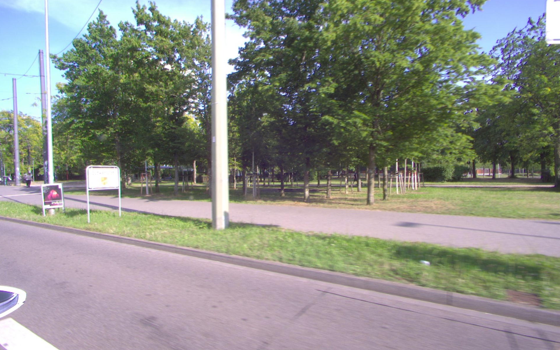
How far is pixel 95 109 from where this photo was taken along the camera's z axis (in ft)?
67.0

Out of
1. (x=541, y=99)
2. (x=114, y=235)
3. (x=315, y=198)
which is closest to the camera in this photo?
(x=114, y=235)

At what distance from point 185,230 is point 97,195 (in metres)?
14.7

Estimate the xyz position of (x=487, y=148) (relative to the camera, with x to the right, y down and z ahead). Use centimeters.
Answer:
(2631, -319, 3655)

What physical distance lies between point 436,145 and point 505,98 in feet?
7.37

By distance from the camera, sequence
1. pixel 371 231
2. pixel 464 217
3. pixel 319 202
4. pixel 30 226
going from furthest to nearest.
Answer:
pixel 319 202
pixel 30 226
pixel 464 217
pixel 371 231

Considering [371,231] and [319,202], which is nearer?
[371,231]

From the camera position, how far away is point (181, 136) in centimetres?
1762

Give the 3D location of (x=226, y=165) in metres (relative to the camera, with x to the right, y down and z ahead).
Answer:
(-1.41, -0.24, 7.53)

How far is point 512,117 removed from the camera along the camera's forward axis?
24604mm

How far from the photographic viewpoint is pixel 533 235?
6.11 m

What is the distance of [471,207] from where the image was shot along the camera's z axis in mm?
10565

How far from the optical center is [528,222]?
740cm

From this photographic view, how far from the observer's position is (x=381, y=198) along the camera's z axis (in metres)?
15.6

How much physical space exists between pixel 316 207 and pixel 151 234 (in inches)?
237

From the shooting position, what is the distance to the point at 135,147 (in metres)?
22.9

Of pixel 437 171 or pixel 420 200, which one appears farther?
pixel 437 171

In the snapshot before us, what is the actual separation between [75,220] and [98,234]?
89.2 inches

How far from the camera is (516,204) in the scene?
11188mm

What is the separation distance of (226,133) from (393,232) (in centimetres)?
471

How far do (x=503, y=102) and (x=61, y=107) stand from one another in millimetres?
29516

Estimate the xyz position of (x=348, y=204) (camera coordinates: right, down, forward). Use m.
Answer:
(2.94, 1.20, 12.24)

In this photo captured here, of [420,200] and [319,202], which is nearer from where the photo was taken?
[319,202]
